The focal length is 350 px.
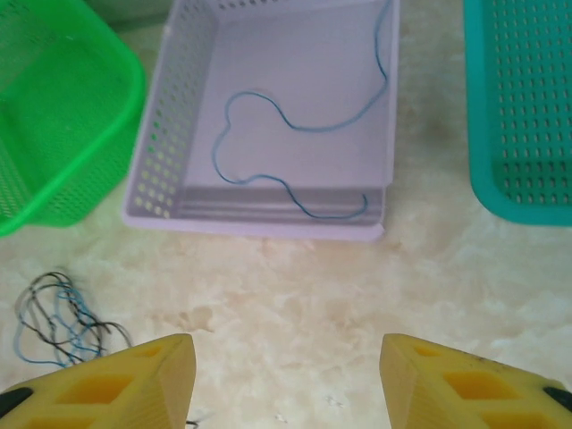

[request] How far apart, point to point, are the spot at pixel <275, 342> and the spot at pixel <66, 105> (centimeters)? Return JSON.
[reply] {"answer_cm": 47.8}
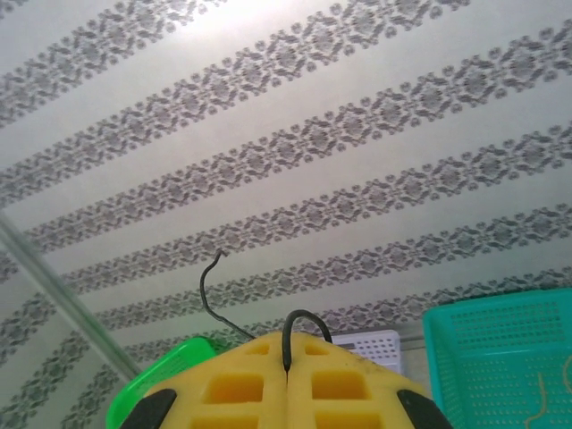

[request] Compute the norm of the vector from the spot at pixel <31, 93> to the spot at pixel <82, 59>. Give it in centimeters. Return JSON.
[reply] {"answer_cm": 13.5}
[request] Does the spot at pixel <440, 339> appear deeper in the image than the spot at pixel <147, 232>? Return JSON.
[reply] {"answer": false}
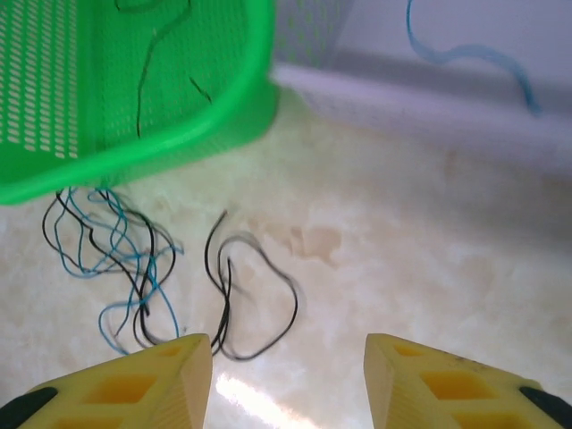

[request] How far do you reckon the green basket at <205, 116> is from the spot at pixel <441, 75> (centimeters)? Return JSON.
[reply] {"answer_cm": 16.7}
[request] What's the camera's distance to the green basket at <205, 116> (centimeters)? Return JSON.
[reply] {"answer_cm": 18.8}
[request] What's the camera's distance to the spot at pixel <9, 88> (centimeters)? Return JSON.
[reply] {"answer_cm": 30.0}
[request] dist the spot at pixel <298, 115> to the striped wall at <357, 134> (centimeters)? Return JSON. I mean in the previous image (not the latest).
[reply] {"answer_cm": 9.9}
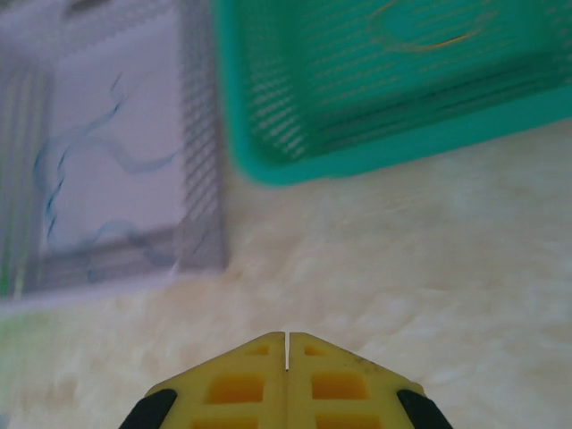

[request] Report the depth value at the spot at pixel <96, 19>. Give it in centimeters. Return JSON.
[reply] {"answer_cm": 40.4}
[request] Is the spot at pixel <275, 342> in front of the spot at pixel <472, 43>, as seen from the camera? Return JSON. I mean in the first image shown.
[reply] {"answer": false}
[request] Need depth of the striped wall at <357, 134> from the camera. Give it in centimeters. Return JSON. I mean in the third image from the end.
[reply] {"answer_cm": 56.3}
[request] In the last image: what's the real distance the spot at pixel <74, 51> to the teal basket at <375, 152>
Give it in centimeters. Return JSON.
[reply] {"answer_cm": 43.9}
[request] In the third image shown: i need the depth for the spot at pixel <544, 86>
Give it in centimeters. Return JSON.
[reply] {"answer_cm": 22.0}
